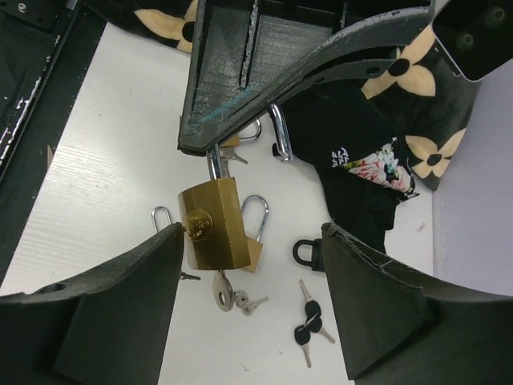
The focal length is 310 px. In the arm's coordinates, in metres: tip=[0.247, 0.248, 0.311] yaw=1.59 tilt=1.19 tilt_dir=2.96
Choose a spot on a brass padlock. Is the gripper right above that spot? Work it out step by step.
Brass padlock: pixel (211, 212)
Spot straight below the gripper: (151, 258)
Gap right in the picture ≈ -0.022 m, after correcting for the viewing angle (in raw pixels, the point is right of the landing spot)
Gap up in the picture ≈ 0.004 m
Picture right, in the arm's axes = (cos(yaw), sin(yaw)) = (cos(1.59), sin(1.59)) = (-0.019, 1.000)
Picture up, in the arm's axes = (-sin(yaw), cos(yaw)) = (-1.000, -0.019)
Move = gap right × picture right + gap up × picture up = -0.022 × (-0.019, 1.000) + 0.004 × (-1.000, -0.019) = (-0.004, -0.022) m
Goal = tip + move = (0.247, 0.248) + (-0.004, -0.022) = (0.243, 0.226) m
Distance to move = √((-0.004)² + (-0.022)²) = 0.022 m
Lined up (within 0.02 m)? 0.022 ≥ 0.02, so no
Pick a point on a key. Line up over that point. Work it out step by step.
Key: pixel (250, 306)
Spot straight below the gripper: (151, 258)
Gap right in the picture ≈ 0.142 m
Gap up in the picture ≈ -0.067 m
Picture right, in the arm's axes = (cos(yaw), sin(yaw)) = (cos(1.59), sin(1.59)) = (-0.019, 1.000)
Picture up, in the arm's axes = (-sin(yaw), cos(yaw)) = (-1.000, -0.019)
Move = gap right × picture right + gap up × picture up = 0.142 × (-0.019, 1.000) + (-0.067) × (-1.000, -0.019) = (0.064, 0.143) m
Goal = tip + move = (0.247, 0.248) + (0.064, 0.143) = (0.311, 0.391) m
Distance to move = √(0.064² + 0.143²) = 0.157 m
Already lined up (within 0.02 m)? 0.157 ≥ 0.02, so no
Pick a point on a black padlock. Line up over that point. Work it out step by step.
Black padlock: pixel (316, 264)
Spot straight below the gripper: (151, 258)
Gap right in the picture ≈ 0.250 m
Gap up in the picture ≈ -0.006 m
Picture right, in the arm's axes = (cos(yaw), sin(yaw)) = (cos(1.59), sin(1.59)) = (-0.019, 1.000)
Picture up, in the arm's axes = (-sin(yaw), cos(yaw)) = (-1.000, -0.019)
Move = gap right × picture right + gap up × picture up = 0.250 × (-0.019, 1.000) + (-0.006) × (-1.000, -0.019) = (0.001, 0.250) m
Goal = tip + move = (0.247, 0.248) + (0.001, 0.250) = (0.248, 0.498) m
Distance to move = √(0.001² + 0.250²) = 0.250 m
Already lined up (within 0.02 m)? 0.250 ≥ 0.02, so no
